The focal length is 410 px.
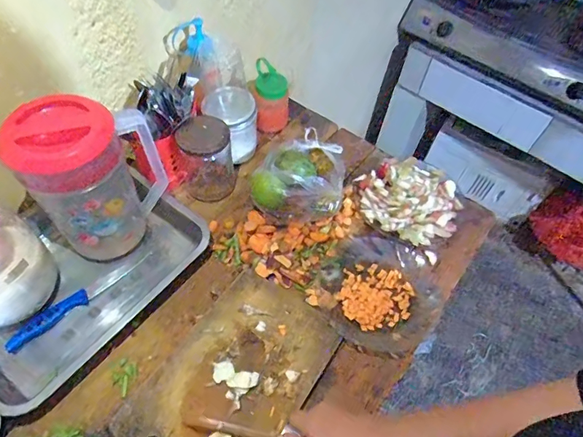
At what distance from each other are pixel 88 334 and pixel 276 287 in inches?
10.77

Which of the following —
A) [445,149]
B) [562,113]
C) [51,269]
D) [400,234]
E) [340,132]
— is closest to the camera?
[51,269]

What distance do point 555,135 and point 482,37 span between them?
395 millimetres

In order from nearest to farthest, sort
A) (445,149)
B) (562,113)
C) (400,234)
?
(400,234) → (562,113) → (445,149)

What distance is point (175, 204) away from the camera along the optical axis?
669 millimetres

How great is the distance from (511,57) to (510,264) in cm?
74.5

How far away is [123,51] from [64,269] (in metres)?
0.35

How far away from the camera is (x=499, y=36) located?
4.338 ft

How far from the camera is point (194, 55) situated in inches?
27.88

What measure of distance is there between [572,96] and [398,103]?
60.0 cm

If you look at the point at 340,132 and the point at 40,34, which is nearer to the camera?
the point at 40,34

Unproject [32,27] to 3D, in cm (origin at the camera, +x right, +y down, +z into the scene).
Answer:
(-33.5, -24.6, 53.4)

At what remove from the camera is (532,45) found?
1.27 meters

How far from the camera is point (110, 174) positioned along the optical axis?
0.53 meters

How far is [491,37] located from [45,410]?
1495 millimetres

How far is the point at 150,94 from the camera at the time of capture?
0.63 meters

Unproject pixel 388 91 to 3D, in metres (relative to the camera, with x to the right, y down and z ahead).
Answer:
(0.379, -0.499, 1.623)

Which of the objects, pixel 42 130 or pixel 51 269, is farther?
pixel 51 269

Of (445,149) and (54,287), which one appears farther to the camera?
(445,149)

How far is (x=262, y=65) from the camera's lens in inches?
30.62

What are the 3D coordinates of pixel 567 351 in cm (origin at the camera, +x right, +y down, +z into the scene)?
(93.1, 44.8, 139.6)

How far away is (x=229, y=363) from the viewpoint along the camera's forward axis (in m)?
0.55

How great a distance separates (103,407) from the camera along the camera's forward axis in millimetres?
523
